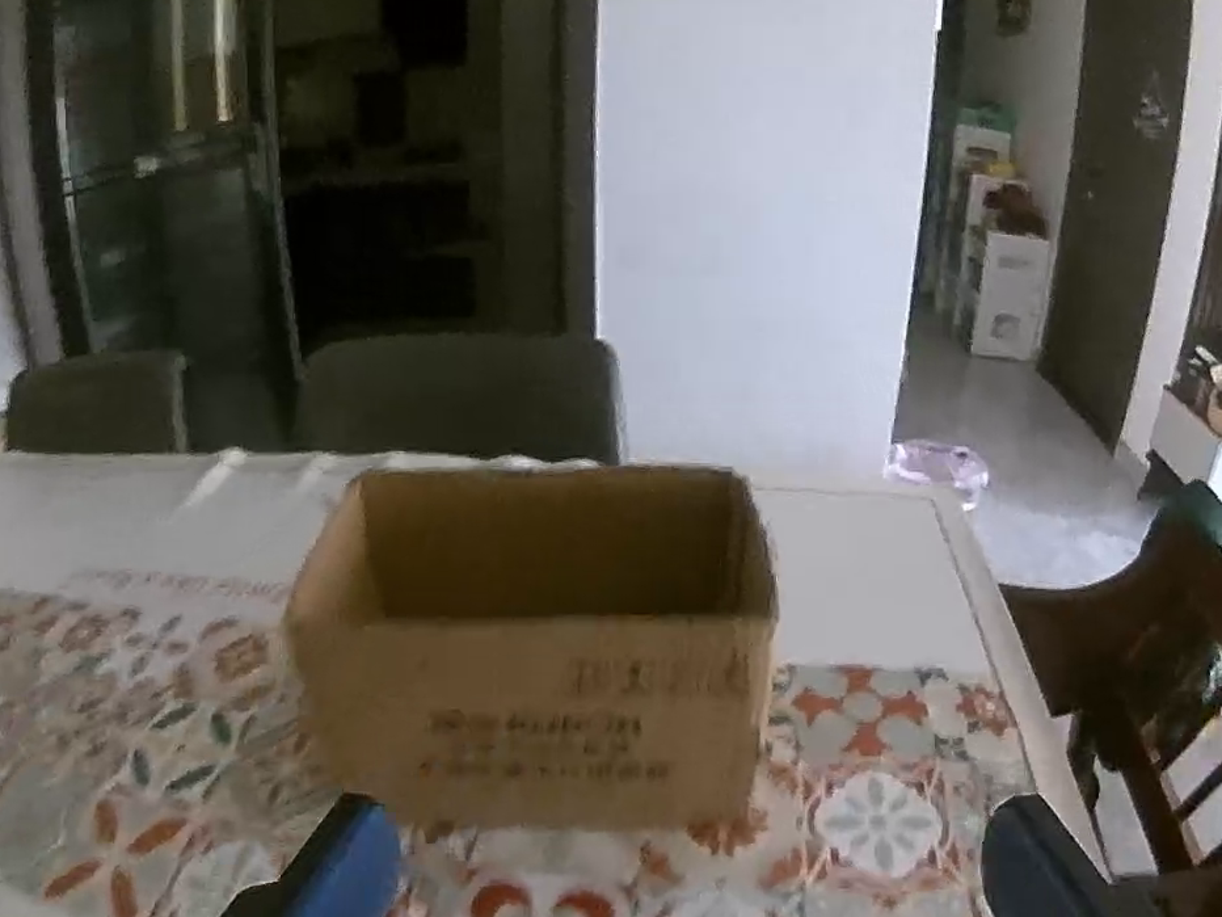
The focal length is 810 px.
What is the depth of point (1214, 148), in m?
1.792
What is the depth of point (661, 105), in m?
1.242
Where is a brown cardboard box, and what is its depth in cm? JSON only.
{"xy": [551, 648], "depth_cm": 34.9}
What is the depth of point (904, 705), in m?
0.523
